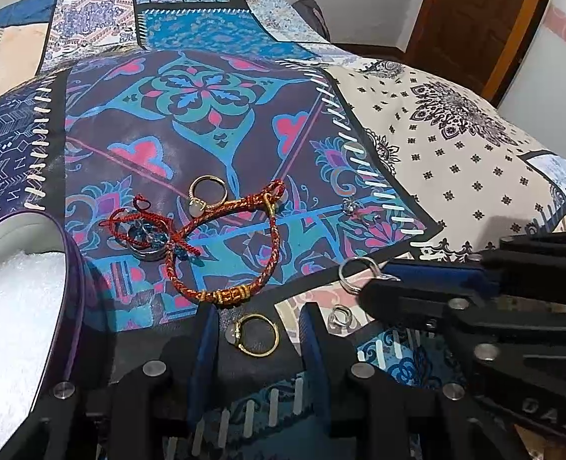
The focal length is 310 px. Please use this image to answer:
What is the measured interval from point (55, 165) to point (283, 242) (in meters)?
0.135

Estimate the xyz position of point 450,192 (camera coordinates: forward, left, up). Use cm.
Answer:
(17.7, -10.9, 2.4)

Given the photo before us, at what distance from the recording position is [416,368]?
0.117m

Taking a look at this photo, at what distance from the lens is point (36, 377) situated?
59mm

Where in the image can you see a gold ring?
[256, 334]

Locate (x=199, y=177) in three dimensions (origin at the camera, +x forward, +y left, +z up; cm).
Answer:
(15.6, 4.3, 2.8)

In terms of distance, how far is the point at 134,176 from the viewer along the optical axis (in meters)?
0.145

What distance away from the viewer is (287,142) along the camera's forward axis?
0.182 m

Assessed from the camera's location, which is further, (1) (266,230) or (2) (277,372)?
(1) (266,230)

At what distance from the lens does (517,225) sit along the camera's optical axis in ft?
0.474

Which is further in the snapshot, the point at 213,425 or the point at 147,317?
the point at 147,317

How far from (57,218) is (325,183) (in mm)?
152

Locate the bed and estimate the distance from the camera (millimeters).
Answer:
(458,153), 186 millimeters

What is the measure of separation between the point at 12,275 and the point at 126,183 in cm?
7.7

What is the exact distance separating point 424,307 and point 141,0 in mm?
644

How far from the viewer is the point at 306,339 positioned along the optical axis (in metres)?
0.104

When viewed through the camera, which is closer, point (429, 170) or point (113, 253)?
point (113, 253)

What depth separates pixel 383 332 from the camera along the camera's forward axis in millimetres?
124

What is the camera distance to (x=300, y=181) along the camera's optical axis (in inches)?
6.97
